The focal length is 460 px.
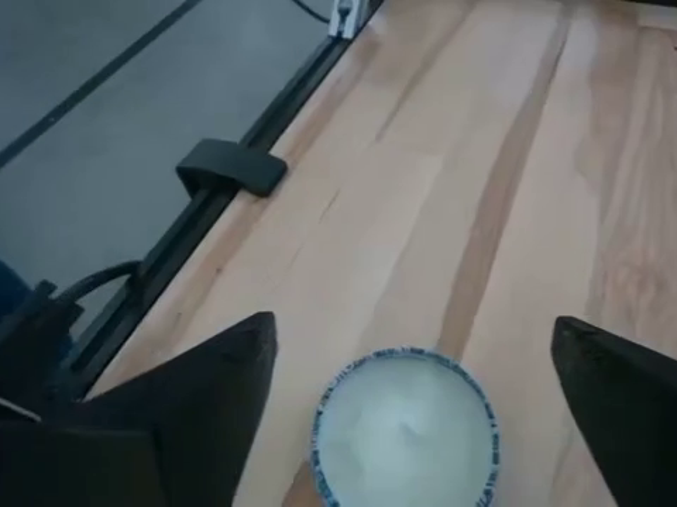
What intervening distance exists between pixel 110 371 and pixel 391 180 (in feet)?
0.54

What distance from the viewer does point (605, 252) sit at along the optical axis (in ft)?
0.69

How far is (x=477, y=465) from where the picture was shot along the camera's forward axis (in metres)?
0.17

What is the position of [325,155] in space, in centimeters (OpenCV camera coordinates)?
(-0.7, -5.8, 27.2)

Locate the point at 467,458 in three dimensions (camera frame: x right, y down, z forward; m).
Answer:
(0.049, 0.077, 0.168)

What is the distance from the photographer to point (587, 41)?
0.31 metres

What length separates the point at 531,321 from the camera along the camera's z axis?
0.20m

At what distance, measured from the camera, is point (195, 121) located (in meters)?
0.31

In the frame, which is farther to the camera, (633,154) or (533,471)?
(633,154)

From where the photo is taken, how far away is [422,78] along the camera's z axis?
0.30 m

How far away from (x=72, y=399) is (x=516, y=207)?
0.22m

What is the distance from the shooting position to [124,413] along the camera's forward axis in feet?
0.21

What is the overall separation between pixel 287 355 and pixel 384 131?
0.15 meters

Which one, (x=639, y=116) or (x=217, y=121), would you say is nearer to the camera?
(x=639, y=116)

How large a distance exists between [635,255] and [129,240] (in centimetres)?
25.9

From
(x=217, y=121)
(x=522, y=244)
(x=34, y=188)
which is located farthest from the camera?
(x=34, y=188)

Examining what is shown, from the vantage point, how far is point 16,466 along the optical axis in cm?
4.0
